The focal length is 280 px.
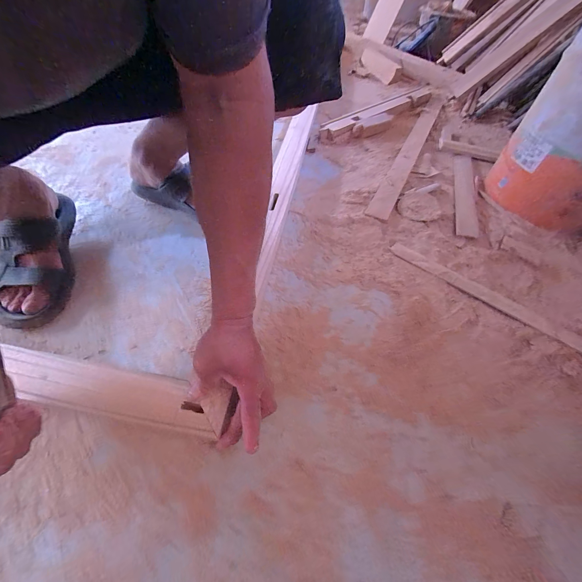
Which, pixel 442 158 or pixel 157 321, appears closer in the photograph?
pixel 157 321

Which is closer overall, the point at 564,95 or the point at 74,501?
the point at 74,501

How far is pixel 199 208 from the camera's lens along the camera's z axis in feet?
1.007

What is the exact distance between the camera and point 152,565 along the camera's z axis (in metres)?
0.294

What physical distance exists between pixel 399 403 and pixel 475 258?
383mm

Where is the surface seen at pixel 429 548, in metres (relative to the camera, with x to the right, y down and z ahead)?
(0.154, 0.287, 0.318)

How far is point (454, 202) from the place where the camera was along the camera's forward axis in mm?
735

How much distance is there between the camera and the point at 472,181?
0.780 m

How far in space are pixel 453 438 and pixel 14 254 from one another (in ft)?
2.310

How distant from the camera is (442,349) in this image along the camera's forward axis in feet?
1.584

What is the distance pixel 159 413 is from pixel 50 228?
1.241 feet

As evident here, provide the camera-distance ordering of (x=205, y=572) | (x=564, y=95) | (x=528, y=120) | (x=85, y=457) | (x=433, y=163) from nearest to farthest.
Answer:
(x=205, y=572) < (x=85, y=457) < (x=564, y=95) < (x=528, y=120) < (x=433, y=163)

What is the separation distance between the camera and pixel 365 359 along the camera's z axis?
1.480 feet

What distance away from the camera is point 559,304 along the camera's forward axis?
1.790 feet

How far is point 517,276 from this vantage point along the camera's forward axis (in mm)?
599

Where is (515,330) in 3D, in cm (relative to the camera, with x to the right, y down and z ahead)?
(38.6, 6.9, 48.9)

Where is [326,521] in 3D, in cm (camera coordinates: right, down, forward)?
(4.0, 26.4, 32.6)

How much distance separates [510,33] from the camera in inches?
43.38

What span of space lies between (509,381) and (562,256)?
38.1 centimetres

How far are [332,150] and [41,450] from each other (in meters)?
0.905

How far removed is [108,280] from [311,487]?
1.502 feet

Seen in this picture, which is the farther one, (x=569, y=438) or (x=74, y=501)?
(x=569, y=438)

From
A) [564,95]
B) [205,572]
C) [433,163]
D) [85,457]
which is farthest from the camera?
[433,163]
